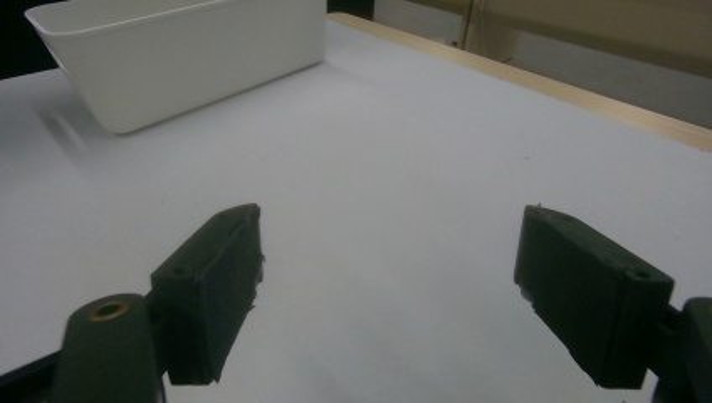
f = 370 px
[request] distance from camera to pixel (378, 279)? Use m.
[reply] It's about 0.225 m away.
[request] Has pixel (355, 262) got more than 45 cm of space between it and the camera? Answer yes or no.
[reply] no
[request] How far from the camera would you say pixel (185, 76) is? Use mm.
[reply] Close to 345 mm.
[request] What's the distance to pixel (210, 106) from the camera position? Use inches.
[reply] The depth is 14.9 in.
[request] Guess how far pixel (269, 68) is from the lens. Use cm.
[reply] Looks like 40.2 cm.
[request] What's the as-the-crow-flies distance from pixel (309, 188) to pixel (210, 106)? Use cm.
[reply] Straight line: 17.2 cm.
